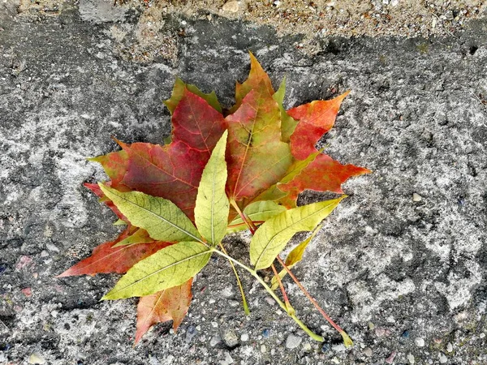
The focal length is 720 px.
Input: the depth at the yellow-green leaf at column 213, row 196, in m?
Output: The yellow-green leaf at column 213, row 196 sits about 0.485 metres away.
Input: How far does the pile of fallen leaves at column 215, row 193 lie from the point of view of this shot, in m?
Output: I'd say 0.484 metres.
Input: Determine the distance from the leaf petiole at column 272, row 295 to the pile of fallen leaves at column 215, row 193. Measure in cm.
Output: About 10.2 centimetres apart.
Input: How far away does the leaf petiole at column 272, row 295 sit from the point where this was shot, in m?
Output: It's about 0.538 metres away.
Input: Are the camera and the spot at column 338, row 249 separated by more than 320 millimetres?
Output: yes
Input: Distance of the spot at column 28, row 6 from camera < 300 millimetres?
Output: no
